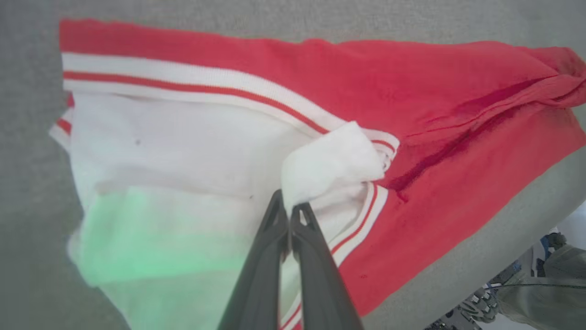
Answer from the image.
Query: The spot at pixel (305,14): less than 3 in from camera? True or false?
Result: False.
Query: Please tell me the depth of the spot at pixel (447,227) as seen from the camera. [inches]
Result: 7.6
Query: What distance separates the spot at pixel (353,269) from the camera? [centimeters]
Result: 15.9
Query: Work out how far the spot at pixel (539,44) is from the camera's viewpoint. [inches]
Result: 10.9
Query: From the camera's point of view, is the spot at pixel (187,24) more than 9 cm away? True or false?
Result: True.
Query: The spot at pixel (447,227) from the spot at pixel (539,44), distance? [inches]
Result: 11.7
